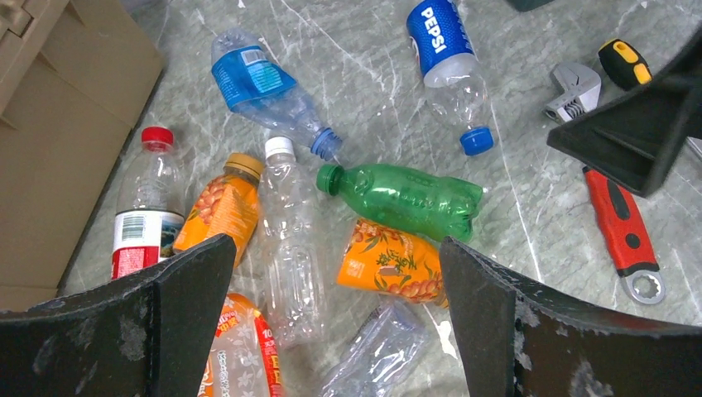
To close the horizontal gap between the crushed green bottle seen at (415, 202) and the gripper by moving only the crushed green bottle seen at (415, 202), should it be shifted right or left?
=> Left.
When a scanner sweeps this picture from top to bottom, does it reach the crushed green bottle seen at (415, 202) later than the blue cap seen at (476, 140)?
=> Yes.
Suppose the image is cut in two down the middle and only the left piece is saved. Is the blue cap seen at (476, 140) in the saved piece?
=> No.
